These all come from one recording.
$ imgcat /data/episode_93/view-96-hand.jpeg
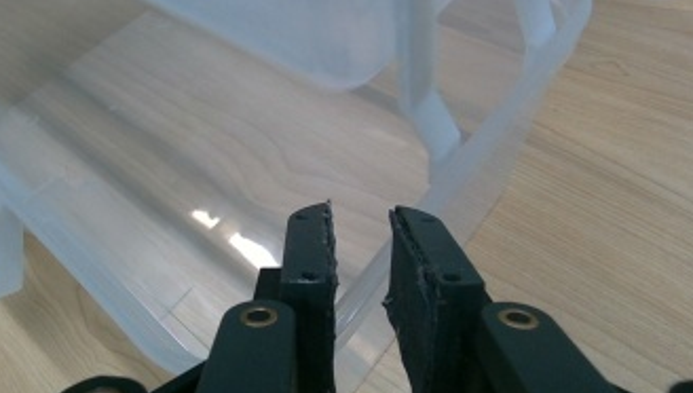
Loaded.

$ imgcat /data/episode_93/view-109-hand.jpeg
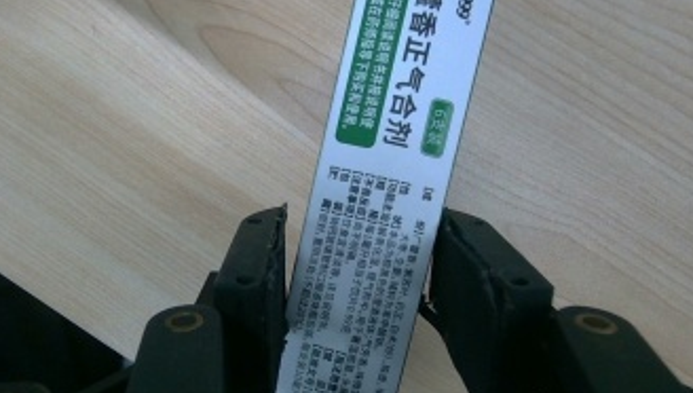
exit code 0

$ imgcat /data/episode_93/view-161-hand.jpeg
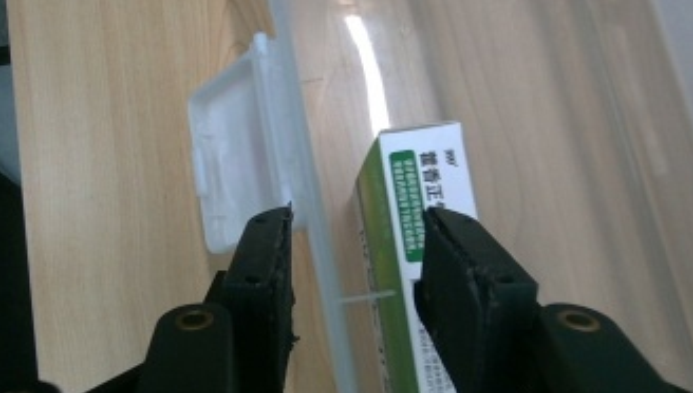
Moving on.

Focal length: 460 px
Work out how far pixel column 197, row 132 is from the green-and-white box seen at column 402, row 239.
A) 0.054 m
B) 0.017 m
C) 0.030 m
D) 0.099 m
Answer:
D
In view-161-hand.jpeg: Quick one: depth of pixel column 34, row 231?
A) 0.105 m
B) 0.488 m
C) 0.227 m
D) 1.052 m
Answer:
C
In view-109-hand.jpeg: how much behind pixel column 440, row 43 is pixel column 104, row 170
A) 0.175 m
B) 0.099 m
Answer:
B
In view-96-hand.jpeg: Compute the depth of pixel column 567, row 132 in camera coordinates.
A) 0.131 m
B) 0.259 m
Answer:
B
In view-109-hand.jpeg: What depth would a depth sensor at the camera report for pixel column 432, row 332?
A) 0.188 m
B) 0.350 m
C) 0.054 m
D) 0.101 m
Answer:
A
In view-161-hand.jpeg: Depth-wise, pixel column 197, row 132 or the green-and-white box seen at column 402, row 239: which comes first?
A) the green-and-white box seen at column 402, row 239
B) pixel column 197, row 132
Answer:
A
